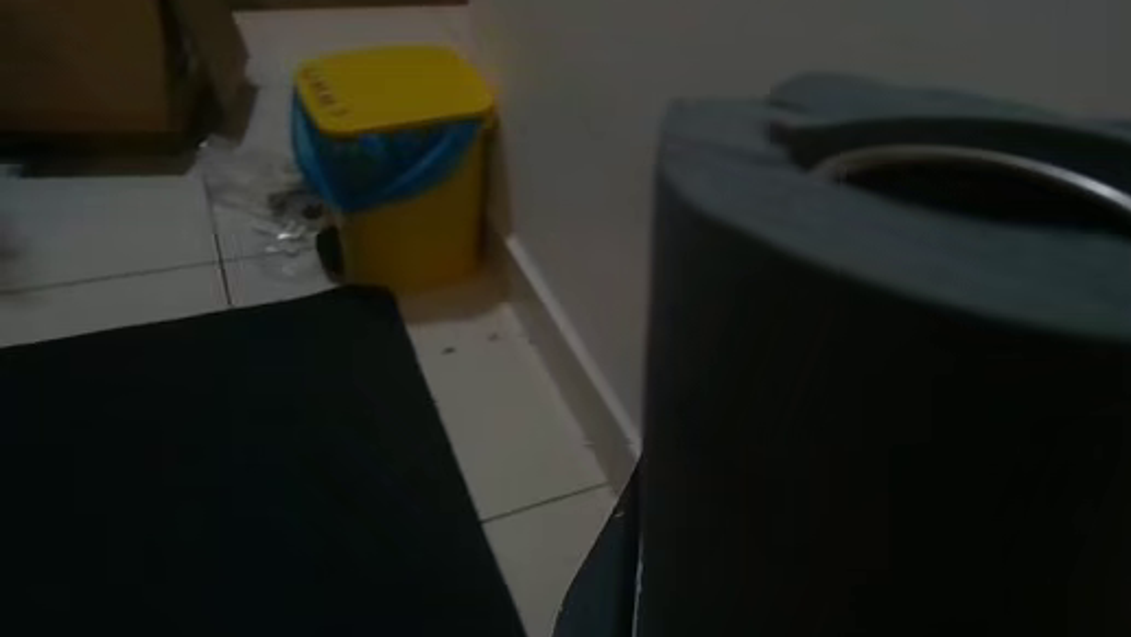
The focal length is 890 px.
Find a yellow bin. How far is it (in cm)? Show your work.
Position in the image: (397, 160)
Edges: (298, 167), (488, 167)
Apparent size = 488 - 298 = 190 px
True size ≈ 22.7 cm
Depth = focal length × true size / apparent size = 890 × 22.7 / 190 = 106.3 cm
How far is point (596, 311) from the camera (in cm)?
95.9
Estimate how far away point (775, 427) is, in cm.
7.4
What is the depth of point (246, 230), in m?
1.221
